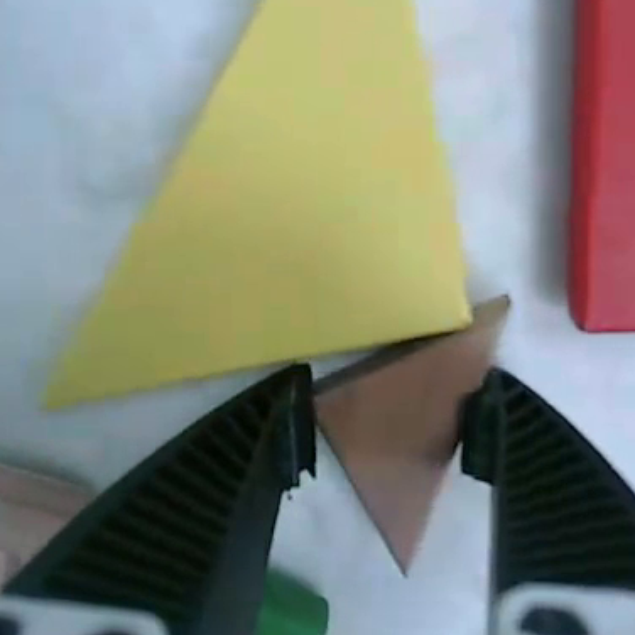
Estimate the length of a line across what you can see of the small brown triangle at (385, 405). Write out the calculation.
Real span ≈ 2.3 cm
Opposite edges: (322, 379), (456, 434)
Apparent span = √((456 − 322)² + (434 − 379)²) = 145 px
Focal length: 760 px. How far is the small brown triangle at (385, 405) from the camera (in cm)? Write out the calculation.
Distance = focal length × real span ÷ apparent span = 760 × 2.3 ÷ 145 = 12.1 cm
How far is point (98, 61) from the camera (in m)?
0.11
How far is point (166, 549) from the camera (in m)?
0.09
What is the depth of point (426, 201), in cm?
11.3
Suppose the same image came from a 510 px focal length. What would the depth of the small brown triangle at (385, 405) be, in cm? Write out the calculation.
Distance = focal length × real span ÷ apparent span = 510 × 2.3 ÷ 145 = 8.1 cm
